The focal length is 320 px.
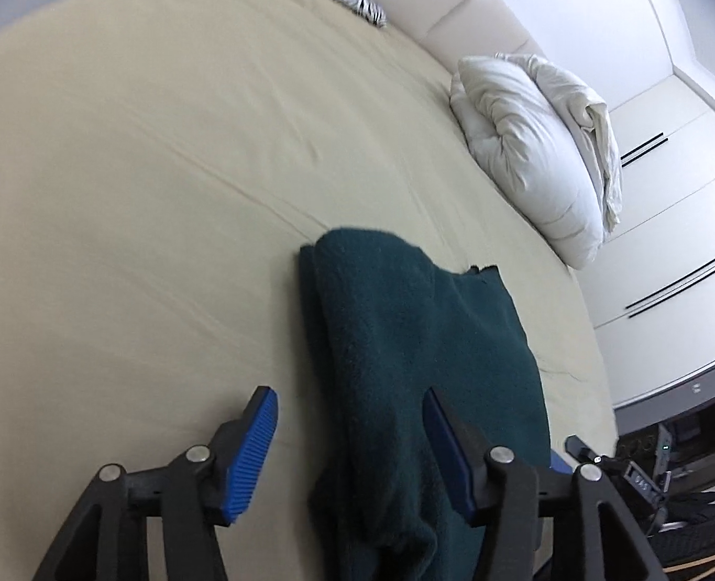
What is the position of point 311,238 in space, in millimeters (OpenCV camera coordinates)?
(-29, -33, 203)

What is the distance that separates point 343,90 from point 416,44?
1.342m

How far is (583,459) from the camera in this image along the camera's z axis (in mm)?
307

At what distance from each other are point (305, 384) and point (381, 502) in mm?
70

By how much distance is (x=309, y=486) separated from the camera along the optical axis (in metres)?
0.131

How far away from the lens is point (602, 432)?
0.626m

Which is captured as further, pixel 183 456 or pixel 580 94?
pixel 580 94

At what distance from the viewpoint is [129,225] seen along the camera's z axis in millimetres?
124

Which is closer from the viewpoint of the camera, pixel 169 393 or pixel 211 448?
pixel 211 448

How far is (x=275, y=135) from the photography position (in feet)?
0.739

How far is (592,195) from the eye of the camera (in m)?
0.669

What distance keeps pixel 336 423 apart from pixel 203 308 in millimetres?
88

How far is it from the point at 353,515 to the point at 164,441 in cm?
8.7

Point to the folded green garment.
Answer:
(417, 343)

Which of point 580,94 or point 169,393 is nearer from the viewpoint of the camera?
point 169,393

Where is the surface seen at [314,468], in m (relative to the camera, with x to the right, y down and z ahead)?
(-0.020, 0.085, 0.137)

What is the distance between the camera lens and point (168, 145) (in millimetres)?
155

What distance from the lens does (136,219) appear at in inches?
5.02
